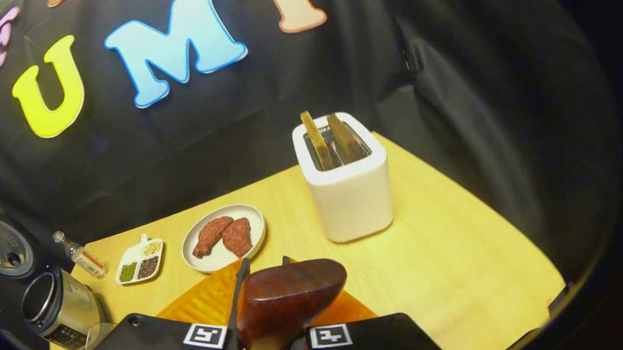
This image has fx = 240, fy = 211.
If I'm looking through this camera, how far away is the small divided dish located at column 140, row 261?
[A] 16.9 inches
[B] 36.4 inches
A
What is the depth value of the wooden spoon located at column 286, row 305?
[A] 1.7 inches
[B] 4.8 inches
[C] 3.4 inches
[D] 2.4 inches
D
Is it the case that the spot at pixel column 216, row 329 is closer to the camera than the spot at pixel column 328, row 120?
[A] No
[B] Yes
B
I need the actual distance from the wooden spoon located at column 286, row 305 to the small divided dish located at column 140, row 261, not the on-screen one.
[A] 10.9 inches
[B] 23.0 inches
B
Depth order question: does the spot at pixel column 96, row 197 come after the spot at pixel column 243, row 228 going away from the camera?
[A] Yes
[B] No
A
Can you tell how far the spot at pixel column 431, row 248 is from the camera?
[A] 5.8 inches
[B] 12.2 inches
B
